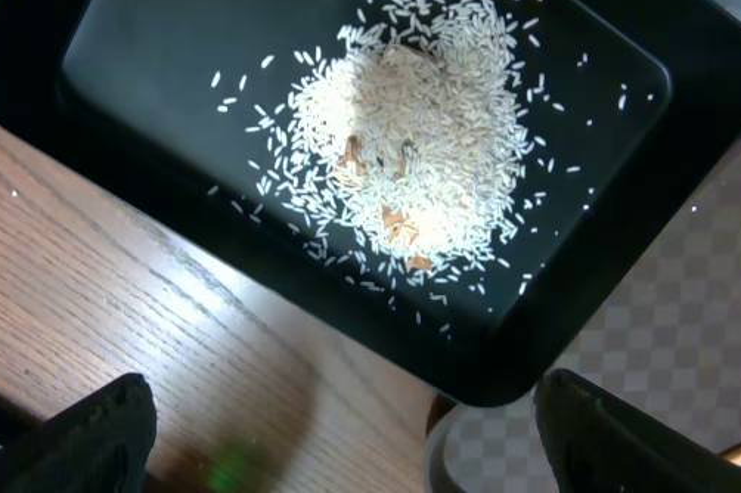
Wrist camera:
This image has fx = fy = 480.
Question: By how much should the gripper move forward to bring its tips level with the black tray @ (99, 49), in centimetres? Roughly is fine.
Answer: About 16 centimetres.

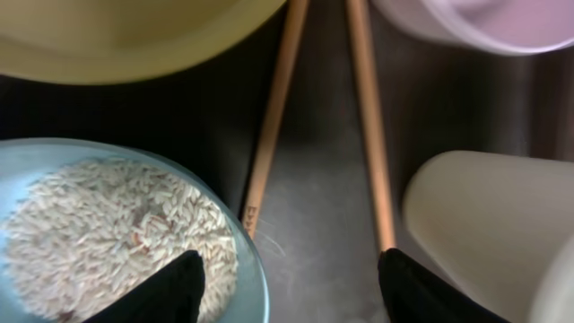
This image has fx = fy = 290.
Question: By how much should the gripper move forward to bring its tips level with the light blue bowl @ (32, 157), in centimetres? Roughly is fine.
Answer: About 2 centimetres.

